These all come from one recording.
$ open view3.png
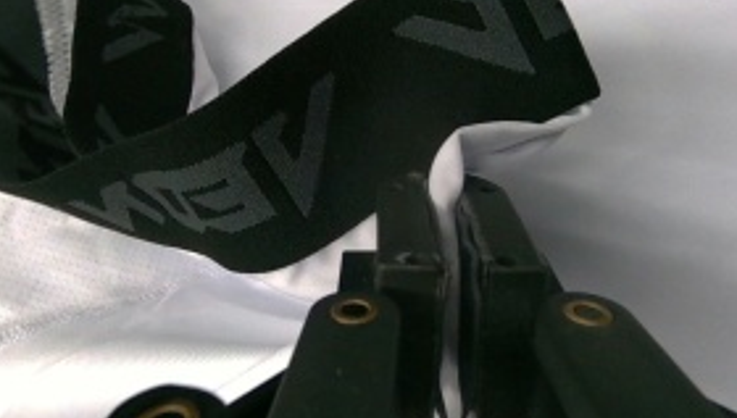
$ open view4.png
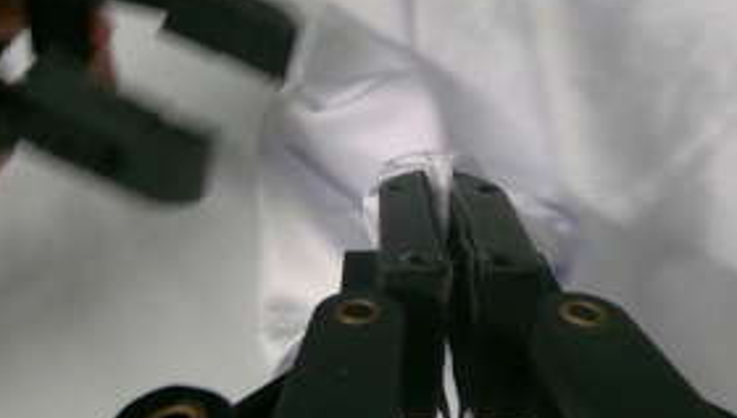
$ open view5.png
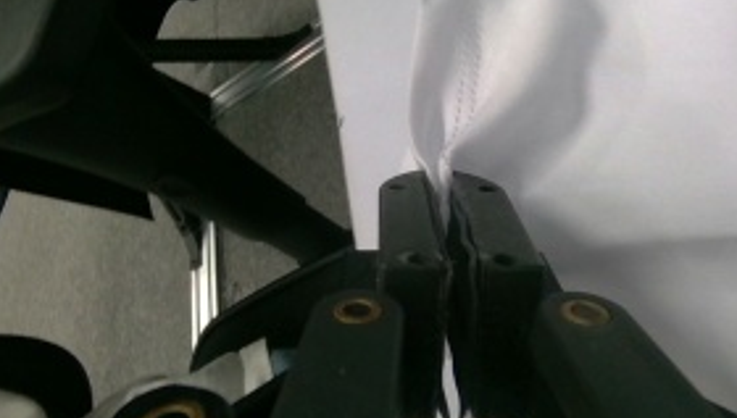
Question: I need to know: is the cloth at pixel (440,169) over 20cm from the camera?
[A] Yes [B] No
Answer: B

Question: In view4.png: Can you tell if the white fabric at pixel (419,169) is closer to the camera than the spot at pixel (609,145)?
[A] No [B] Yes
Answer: B

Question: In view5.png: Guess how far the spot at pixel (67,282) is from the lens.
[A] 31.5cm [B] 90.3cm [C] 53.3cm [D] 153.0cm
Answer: D

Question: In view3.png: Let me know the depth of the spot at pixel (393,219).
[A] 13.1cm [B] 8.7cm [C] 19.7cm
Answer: B

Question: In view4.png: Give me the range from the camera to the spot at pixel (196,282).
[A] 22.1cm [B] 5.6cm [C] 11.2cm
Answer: A

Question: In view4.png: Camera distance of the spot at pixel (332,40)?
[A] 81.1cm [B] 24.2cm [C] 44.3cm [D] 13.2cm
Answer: B

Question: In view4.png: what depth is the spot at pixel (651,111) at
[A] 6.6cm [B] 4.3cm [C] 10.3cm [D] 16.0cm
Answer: D

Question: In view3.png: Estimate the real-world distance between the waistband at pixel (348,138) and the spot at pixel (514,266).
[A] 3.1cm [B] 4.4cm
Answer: B

